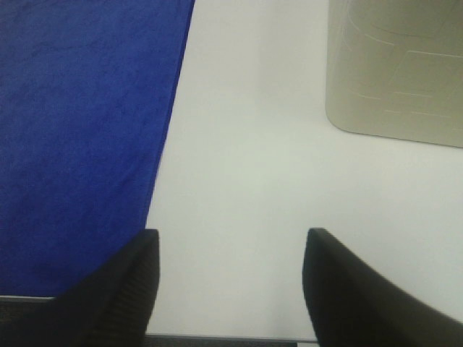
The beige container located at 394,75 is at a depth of 33.4 centimeters.
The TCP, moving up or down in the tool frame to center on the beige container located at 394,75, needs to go 2.6 centimeters up.
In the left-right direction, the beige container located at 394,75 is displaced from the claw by 15.4 centimeters right.
